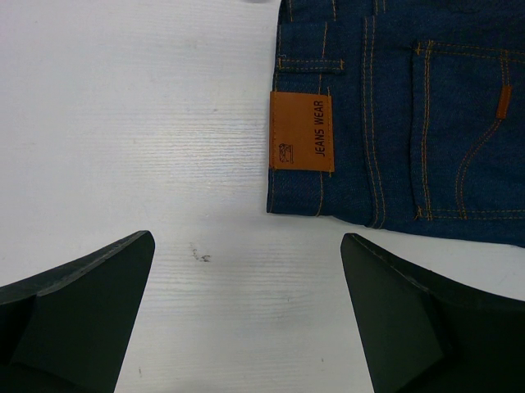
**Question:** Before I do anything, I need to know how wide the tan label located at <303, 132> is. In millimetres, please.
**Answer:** ~54 mm

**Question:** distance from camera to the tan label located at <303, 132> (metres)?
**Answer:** ~0.264 m

